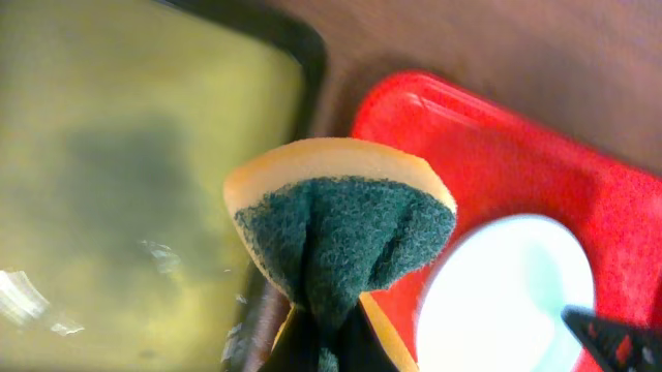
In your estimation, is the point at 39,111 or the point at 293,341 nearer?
the point at 293,341

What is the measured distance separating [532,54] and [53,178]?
37.2 centimetres

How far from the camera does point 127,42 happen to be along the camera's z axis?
200 millimetres

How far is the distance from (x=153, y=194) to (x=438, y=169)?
0.688ft

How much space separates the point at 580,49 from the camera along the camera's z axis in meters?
0.310

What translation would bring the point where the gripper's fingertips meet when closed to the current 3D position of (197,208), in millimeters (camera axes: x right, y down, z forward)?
(-88, -19, 126)

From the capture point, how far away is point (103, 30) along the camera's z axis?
0.196m

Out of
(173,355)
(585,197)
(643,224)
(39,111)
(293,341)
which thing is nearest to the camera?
(293,341)

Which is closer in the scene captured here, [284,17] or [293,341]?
[293,341]

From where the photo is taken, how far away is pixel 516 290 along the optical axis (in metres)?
0.310

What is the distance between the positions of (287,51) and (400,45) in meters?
0.090

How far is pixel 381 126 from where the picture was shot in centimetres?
25.3

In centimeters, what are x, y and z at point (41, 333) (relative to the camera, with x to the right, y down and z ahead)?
(-17.5, 8.9, 20.1)

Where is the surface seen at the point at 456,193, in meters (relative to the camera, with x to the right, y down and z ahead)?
(0.104, 0.006, 0.281)

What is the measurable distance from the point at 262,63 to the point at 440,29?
5.71 inches

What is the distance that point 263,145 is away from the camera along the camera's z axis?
230 mm

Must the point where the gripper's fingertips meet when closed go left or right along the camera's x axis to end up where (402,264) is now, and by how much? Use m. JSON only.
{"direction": "right", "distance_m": 0.018}

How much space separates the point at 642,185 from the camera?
0.350 m

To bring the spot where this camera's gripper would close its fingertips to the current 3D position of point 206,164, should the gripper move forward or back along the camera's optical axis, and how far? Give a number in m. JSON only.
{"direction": "forward", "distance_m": 0.125}

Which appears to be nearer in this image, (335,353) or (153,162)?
(335,353)

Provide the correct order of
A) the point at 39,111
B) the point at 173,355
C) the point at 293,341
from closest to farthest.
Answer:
1. the point at 293,341
2. the point at 39,111
3. the point at 173,355

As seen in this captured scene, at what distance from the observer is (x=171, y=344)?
0.736 feet

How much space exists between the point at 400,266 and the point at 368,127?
0.181 meters

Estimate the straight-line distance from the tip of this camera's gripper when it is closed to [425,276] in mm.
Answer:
205

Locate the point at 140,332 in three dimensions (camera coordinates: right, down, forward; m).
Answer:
(-0.126, 0.095, 0.217)

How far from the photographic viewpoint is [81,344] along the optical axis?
0.682ft

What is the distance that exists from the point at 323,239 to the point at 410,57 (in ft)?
0.743
